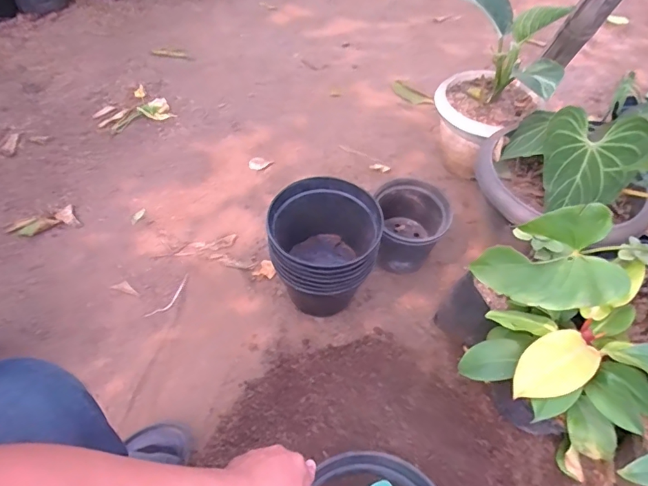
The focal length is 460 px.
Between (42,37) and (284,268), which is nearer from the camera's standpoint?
(284,268)

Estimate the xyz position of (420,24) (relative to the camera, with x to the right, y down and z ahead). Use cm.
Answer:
(27.8, -62.9, 131.5)

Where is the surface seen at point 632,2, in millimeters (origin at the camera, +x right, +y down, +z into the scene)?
(1007, -783, 1488)

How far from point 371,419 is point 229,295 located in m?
0.35

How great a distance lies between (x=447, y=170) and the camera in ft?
3.37

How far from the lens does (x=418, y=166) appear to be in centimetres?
101.8

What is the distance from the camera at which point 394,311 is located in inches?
31.97

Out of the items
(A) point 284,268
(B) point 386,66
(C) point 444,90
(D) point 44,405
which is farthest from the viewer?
(B) point 386,66

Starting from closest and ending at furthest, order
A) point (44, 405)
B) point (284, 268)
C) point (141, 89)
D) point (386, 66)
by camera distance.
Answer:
1. point (44, 405)
2. point (284, 268)
3. point (141, 89)
4. point (386, 66)

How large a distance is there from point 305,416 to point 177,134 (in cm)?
69.5

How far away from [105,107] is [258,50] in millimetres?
416

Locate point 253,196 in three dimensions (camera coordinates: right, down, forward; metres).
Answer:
(-0.143, -0.094, 0.925)

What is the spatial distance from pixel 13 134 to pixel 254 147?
518mm

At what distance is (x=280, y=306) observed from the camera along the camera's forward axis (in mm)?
813

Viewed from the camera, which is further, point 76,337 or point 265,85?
point 265,85

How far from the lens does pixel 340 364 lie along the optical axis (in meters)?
0.72

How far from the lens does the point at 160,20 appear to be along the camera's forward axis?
1212mm

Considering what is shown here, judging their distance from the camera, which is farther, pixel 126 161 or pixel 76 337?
pixel 126 161

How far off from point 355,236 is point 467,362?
0.911 feet

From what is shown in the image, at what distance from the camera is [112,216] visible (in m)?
0.90

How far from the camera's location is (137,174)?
0.95m

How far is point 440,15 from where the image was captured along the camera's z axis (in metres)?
1.33

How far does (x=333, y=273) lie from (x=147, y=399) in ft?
1.16
